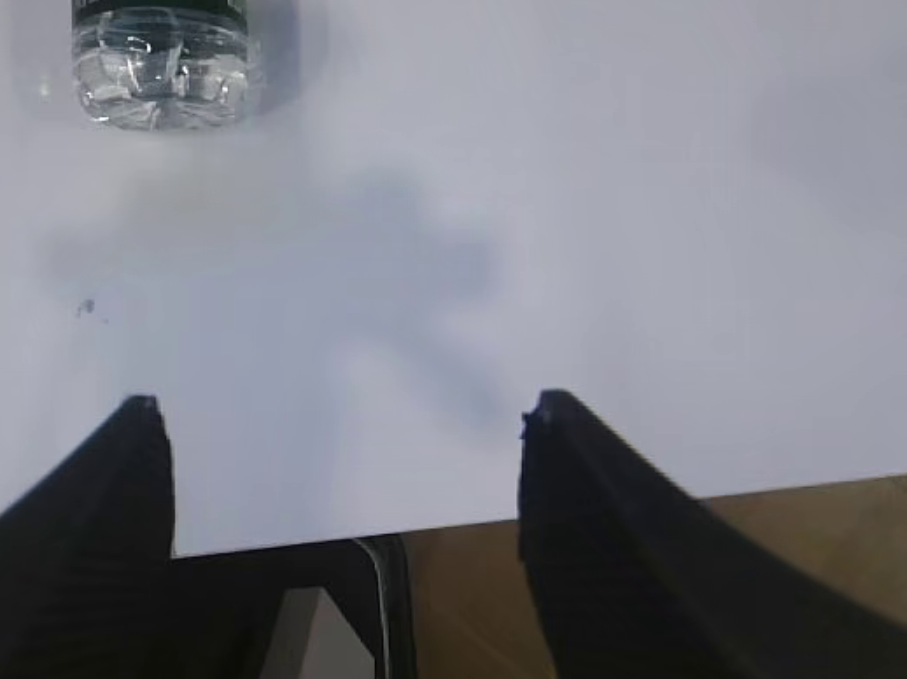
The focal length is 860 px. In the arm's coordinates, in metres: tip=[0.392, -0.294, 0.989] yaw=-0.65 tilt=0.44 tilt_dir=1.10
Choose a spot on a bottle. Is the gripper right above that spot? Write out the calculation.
Bottle: pixel (165, 62)
Where the gripper would land: (376, 306)
Error right in the picture ~ -0.068 m
Error up in the picture ~ 0.084 m
Picture right, in the arm's axes = (cos(yaw), sin(yaw)) = (cos(-0.65), sin(-0.65)) = (0.796, -0.605)
Picture up, in the arm's axes = (-sin(yaw), cos(yaw)) = (0.605, 0.796)
Move = error right * picture right + error up * picture up = -0.068 * (0.796, -0.605) + 0.084 * (0.605, 0.796) = (-0.003, 0.108) m
New position = tip + move = (0.392, -0.294) + (-0.003, 0.108) = (0.389, -0.186) m
Distance to move = sqrt((-0.003)**2 + 0.108**2) = 0.108 m
Lined up (within 0.02 m)? 0.108 >= 0.02, so no
